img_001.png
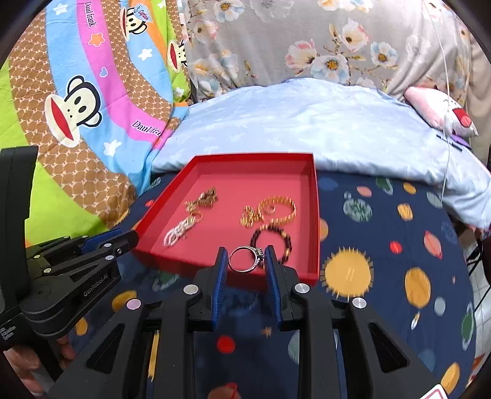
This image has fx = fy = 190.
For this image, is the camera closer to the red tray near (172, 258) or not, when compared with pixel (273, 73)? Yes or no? Yes.
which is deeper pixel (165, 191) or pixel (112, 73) Pixel (112, 73) is the more distant one.
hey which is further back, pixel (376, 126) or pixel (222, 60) That's pixel (222, 60).
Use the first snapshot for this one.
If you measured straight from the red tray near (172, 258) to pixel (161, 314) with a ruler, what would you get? 0.143 metres
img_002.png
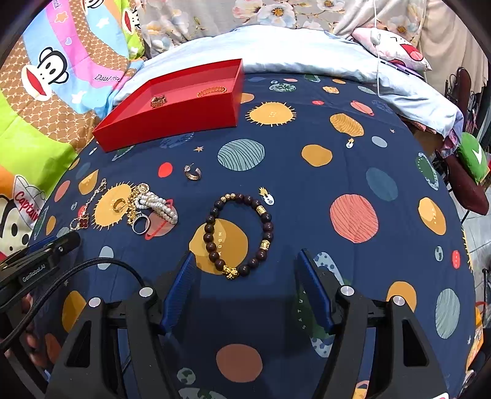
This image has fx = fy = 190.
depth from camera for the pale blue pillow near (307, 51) 0.436 metres, roughly.
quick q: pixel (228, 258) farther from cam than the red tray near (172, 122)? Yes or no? No.
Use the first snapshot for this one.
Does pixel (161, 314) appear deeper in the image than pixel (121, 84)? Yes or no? No.
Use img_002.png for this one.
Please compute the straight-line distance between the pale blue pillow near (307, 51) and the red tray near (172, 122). About 0.527 metres.
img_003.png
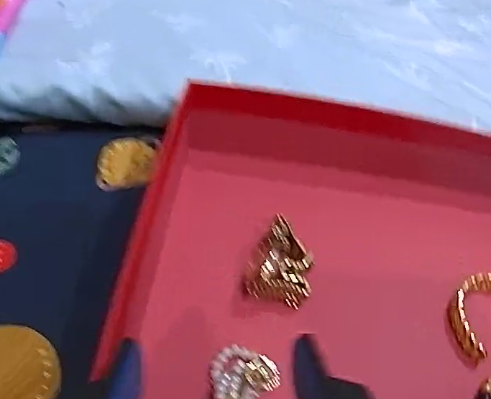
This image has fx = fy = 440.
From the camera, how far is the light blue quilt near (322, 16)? That's 0.382 metres.
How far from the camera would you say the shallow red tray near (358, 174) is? About 0.274 metres from the camera.
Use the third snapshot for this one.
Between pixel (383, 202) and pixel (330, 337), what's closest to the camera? Should be pixel (330, 337).
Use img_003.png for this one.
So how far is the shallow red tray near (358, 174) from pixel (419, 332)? That's roughly 0.111 metres.
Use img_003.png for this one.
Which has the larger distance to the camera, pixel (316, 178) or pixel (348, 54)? Pixel (348, 54).
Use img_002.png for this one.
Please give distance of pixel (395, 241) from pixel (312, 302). roughly 0.106 metres
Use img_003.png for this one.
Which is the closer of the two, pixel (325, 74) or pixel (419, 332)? Should be pixel (419, 332).
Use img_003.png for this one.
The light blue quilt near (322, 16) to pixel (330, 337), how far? I get 0.302 metres.
